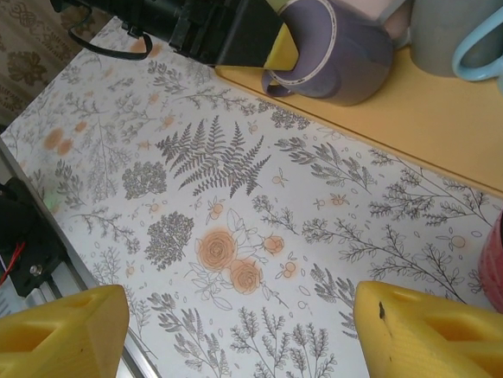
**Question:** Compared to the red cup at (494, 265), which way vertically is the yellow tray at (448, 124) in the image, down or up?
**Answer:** up

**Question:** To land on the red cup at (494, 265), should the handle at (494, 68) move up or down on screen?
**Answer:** down

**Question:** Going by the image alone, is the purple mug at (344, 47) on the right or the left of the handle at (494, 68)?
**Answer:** left

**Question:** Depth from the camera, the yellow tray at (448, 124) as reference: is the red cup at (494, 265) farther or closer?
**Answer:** closer

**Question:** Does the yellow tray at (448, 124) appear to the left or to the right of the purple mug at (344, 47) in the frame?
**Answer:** right

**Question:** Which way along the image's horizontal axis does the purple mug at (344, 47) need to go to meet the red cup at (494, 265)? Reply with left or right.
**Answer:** right

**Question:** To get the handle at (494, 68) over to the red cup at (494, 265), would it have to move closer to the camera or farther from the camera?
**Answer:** closer

